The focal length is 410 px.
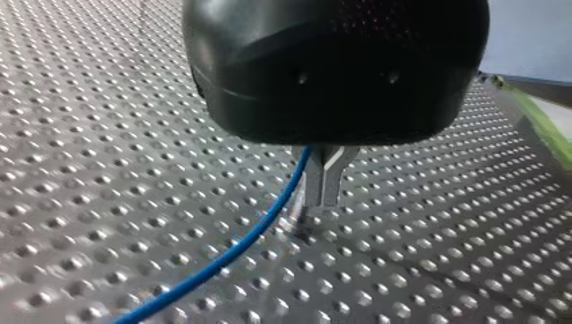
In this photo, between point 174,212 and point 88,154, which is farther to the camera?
point 88,154

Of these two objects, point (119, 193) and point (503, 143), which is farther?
point (503, 143)

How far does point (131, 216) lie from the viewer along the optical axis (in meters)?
0.208

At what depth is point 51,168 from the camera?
0.733ft

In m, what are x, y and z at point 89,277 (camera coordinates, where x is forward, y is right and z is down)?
(0.172, -0.084, 0.043)

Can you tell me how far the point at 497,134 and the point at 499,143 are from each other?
26mm

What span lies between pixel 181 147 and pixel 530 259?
242 millimetres

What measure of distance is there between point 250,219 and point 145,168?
72mm

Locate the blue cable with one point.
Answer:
[223,258]

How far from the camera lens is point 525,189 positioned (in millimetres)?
358

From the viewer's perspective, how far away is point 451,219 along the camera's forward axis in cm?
28.6

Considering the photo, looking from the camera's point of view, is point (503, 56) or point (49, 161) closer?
point (49, 161)

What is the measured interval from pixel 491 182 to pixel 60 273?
32.6 cm

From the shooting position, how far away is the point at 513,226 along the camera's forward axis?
0.300m

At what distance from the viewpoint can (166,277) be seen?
182mm

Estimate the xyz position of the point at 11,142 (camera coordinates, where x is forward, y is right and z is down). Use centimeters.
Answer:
(23.3, -15.9, -1.8)

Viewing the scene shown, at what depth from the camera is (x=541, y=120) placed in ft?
1.838

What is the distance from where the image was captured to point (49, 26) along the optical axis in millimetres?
393
